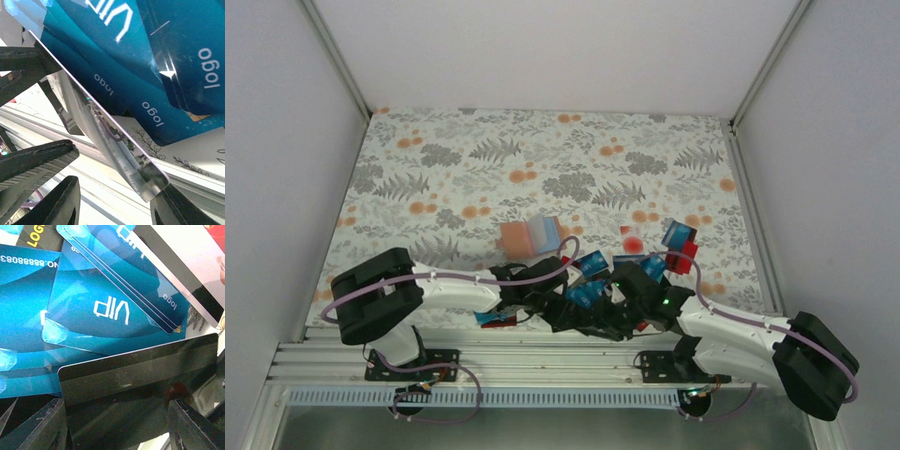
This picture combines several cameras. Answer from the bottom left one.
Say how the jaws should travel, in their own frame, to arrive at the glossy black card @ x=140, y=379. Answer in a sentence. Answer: Using the gripper's own axes, the move from the fingertips to the glossy black card @ x=140, y=379 is 11 millimeters to the right, 9 millimeters up and 12 millimeters forward.
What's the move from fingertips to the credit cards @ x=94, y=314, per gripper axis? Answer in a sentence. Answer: Relative to the gripper's fingertips, the credit cards @ x=94, y=314 is positioned 13 millimeters to the left, 38 millimeters up and 26 millimeters forward.
